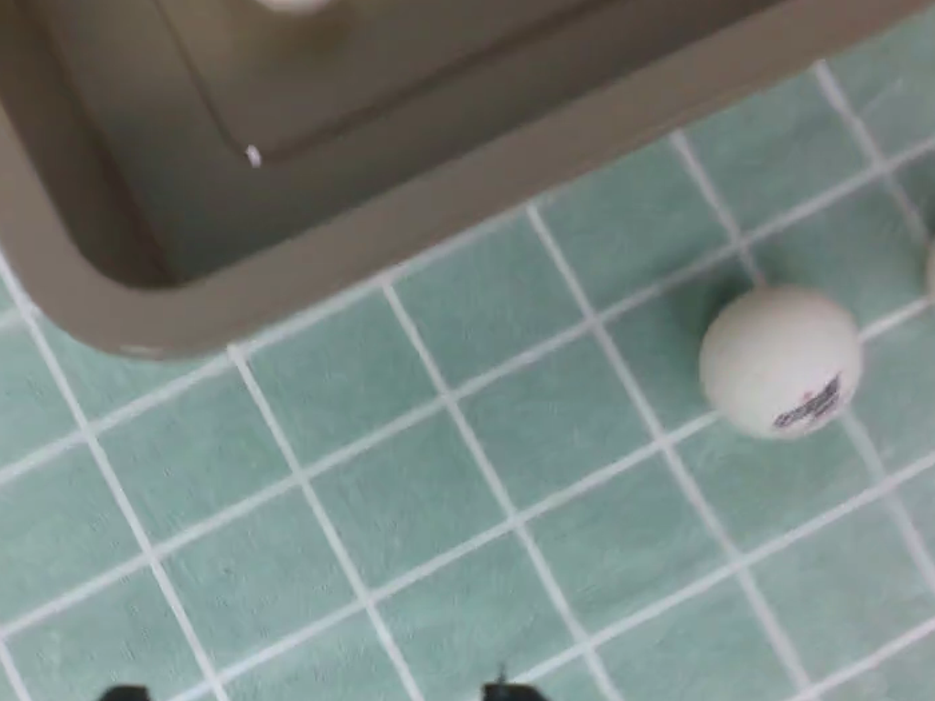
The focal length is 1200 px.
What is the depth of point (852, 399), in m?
0.346
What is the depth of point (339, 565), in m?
0.340
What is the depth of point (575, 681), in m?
0.335
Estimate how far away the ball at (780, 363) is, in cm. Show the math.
Real span ~ 3.9 cm
Opposite edges: (780, 287), (780, 438)
Span in pixels = 438 - 287 = 151 px
Distance from the camera = focal length * real span / span in pixels = 1200 * 3.9 / 151 = 31.0 cm
